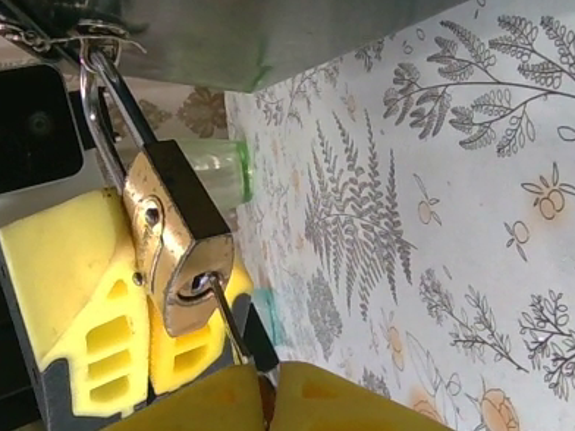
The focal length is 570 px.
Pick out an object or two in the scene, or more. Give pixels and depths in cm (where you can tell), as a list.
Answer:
- key [236,330]
- padlock [178,235]: 9.9 cm

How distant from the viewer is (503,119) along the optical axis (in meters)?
0.143

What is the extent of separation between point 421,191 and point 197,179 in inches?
4.27

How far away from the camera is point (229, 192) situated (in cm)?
54.2

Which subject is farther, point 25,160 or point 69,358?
point 25,160

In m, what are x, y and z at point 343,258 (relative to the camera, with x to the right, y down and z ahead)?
(0.028, 0.021, 0.291)

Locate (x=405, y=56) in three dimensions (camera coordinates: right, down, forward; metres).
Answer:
(0.039, -0.053, 0.190)

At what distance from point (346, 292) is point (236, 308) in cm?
15.8

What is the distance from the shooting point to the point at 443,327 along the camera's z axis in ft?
0.636

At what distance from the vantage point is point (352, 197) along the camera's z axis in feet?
0.866

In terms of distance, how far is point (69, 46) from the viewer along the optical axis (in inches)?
5.40

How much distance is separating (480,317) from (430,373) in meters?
0.048

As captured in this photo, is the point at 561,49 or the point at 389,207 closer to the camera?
the point at 561,49

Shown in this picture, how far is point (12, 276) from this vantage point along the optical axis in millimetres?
126

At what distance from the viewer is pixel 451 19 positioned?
0.159 m

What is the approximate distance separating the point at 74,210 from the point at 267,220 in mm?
376

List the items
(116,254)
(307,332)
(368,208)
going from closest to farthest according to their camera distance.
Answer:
1. (116,254)
2. (368,208)
3. (307,332)

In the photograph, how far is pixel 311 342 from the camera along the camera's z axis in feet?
1.275
